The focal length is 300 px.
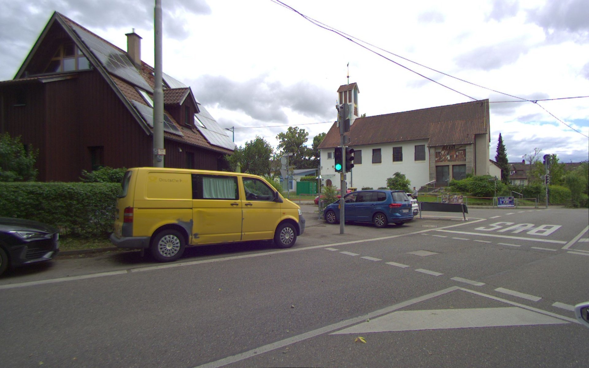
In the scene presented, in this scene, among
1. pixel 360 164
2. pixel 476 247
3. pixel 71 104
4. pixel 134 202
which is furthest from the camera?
pixel 360 164

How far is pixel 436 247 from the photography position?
25.6 ft

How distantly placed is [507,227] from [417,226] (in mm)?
3418

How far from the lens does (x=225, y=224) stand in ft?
23.3

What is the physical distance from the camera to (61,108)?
1351 cm

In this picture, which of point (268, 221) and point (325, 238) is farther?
point (325, 238)

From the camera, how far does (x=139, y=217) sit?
6.03 meters

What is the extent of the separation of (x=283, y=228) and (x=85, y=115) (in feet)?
38.9

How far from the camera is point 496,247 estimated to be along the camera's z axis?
784cm

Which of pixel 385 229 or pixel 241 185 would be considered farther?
pixel 385 229

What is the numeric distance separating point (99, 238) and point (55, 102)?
897 cm

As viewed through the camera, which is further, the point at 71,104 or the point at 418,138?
the point at 418,138

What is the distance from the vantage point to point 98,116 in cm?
1375

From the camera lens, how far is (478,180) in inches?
1201

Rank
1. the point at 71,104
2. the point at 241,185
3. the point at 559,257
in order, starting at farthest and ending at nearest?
the point at 71,104 → the point at 241,185 → the point at 559,257

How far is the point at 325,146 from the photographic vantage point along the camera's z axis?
5312 cm

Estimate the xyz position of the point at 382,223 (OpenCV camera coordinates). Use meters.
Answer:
(3.65, 1.52, 12.88)

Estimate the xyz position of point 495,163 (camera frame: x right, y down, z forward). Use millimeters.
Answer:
(42608, -4582, 64703)

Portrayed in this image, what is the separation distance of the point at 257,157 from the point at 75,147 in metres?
8.92

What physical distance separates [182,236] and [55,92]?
11573 mm

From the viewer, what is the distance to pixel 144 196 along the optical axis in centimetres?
614

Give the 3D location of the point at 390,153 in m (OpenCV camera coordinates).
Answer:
(14.64, -4.95, 46.93)

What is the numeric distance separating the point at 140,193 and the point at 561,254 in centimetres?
928
